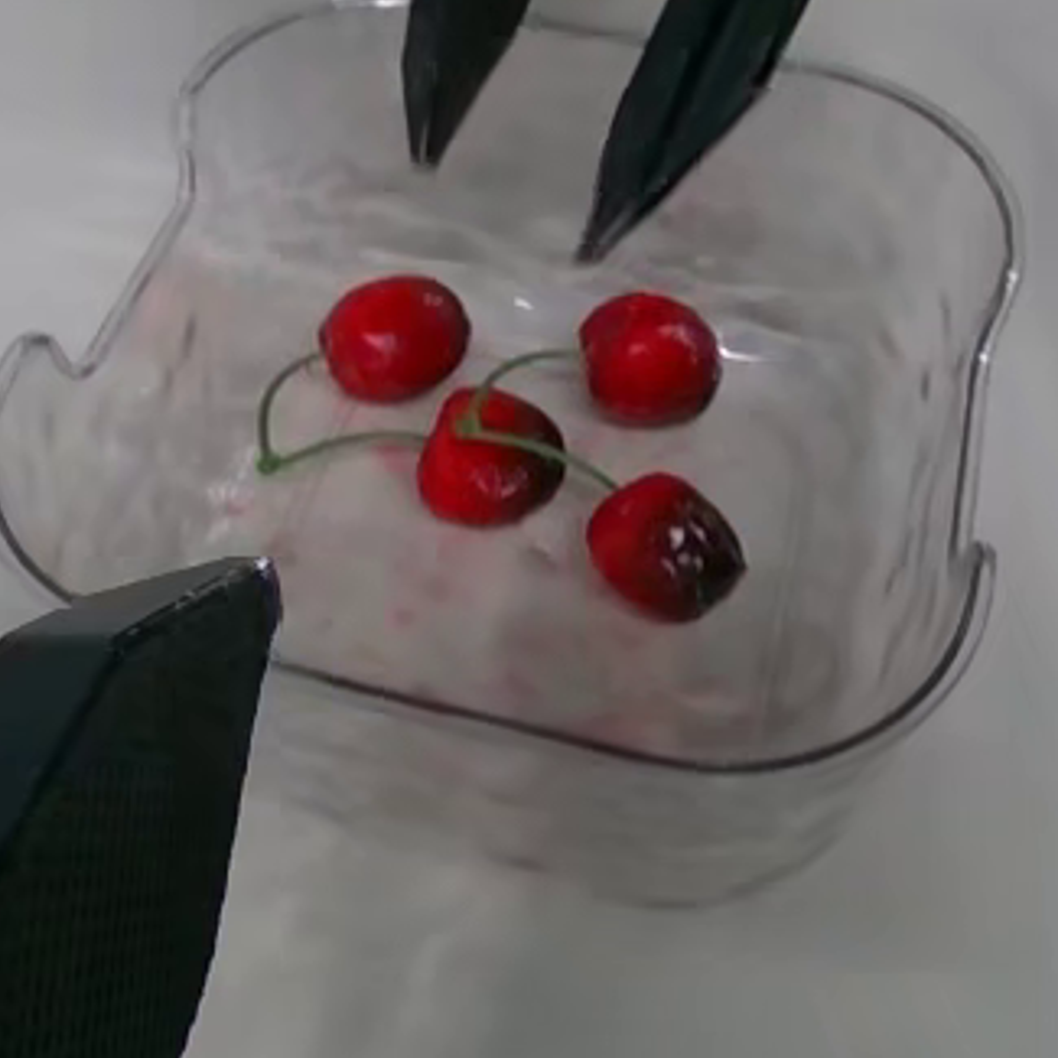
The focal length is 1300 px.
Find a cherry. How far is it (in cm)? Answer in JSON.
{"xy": [392, 340], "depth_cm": 28.2}
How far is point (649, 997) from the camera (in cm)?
21.5
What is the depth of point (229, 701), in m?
0.090
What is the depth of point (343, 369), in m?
0.284
